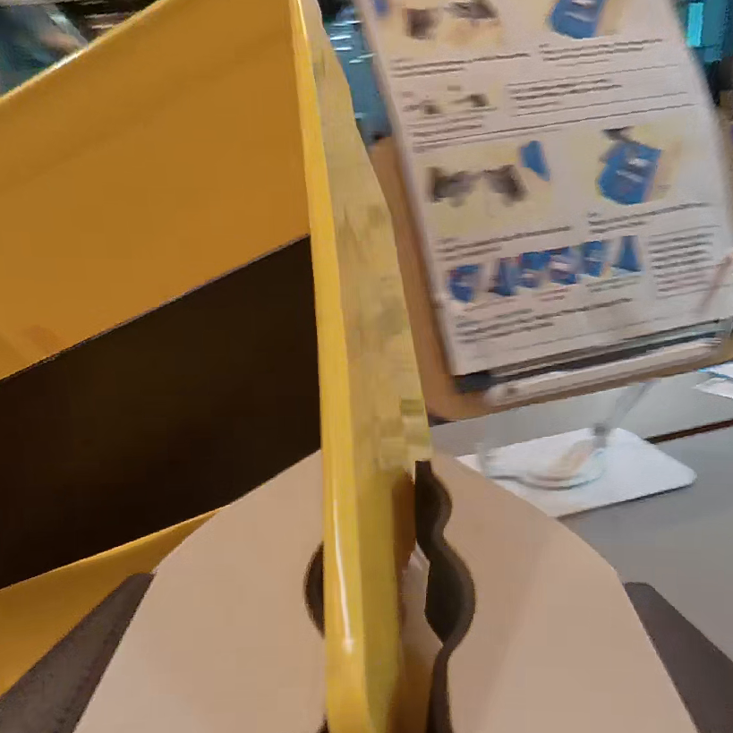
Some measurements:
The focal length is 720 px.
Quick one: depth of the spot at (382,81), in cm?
63.4 cm.
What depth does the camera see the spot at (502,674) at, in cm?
7.4 cm.
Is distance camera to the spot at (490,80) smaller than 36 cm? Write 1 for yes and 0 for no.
0
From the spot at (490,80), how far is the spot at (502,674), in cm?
63.9 cm.
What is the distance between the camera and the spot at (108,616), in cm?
8.5 cm.
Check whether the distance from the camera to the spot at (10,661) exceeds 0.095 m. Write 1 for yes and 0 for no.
1
